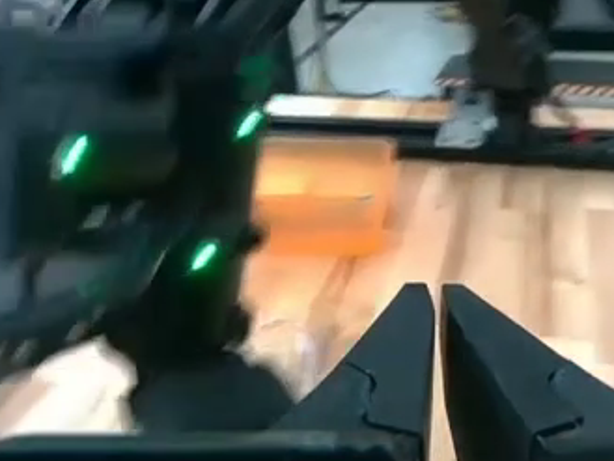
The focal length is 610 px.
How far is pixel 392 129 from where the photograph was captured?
777 mm

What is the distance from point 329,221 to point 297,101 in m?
0.376

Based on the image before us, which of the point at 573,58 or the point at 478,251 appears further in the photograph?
the point at 573,58

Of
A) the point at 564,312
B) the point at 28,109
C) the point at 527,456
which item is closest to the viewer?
the point at 527,456

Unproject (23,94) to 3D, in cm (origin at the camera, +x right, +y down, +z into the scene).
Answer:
(-8.4, -4.1, 18.9)

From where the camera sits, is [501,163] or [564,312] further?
[501,163]

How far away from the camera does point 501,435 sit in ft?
0.224

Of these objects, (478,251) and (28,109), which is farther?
(478,251)

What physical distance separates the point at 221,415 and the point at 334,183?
45.8 centimetres

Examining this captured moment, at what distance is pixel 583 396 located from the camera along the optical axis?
0.063 m

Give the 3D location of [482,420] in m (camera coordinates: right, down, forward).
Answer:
(0.022, 0.024, 0.075)

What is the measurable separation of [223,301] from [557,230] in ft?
1.361

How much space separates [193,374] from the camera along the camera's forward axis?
0.249 meters

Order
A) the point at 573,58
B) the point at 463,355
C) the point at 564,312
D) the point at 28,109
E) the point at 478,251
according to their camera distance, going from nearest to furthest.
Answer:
the point at 463,355, the point at 28,109, the point at 564,312, the point at 478,251, the point at 573,58

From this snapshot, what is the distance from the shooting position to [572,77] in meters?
0.975

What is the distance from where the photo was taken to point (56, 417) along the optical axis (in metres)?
0.470

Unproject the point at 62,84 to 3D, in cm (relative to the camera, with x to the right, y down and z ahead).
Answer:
(-7.4, -4.5, 19.4)

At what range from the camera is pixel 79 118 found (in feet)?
0.638

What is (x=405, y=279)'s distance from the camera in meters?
0.546

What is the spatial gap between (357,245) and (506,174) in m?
0.219

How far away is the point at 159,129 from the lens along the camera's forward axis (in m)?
0.217

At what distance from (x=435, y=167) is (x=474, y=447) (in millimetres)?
651

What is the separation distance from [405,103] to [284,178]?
0.859ft
